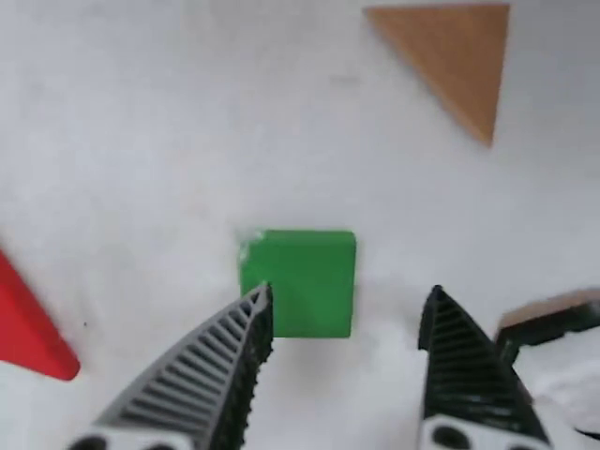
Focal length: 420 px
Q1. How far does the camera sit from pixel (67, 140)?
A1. 12.2cm

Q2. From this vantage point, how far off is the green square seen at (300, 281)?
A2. 13.5cm

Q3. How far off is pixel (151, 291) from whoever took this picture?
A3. 14.3cm

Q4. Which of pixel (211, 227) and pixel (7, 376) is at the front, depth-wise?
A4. pixel (211, 227)

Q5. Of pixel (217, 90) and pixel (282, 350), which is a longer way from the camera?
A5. pixel (282, 350)

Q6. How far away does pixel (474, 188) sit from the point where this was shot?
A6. 12.5cm

